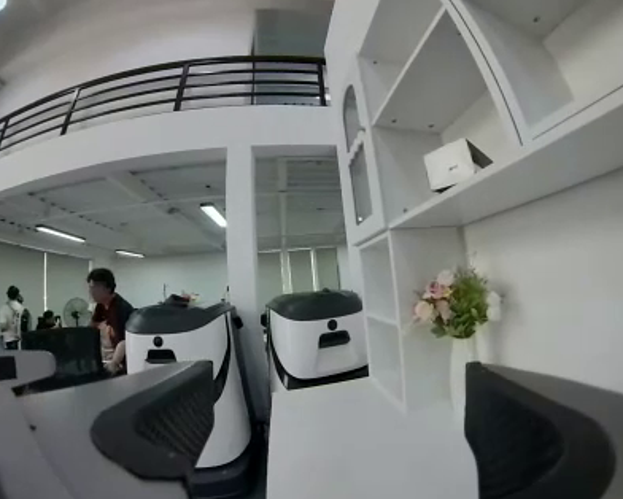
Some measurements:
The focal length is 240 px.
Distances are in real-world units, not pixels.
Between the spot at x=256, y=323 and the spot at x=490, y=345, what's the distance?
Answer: About 158.3 cm
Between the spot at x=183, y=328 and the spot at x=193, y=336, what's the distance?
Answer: About 5.9 cm
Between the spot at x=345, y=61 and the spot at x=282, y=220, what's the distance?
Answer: About 326.8 cm
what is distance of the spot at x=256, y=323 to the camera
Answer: About 178.7 cm
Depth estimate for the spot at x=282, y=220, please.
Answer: About 463.5 cm
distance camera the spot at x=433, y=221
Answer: About 55.3 cm
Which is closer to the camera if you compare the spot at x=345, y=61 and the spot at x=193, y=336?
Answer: The spot at x=193, y=336
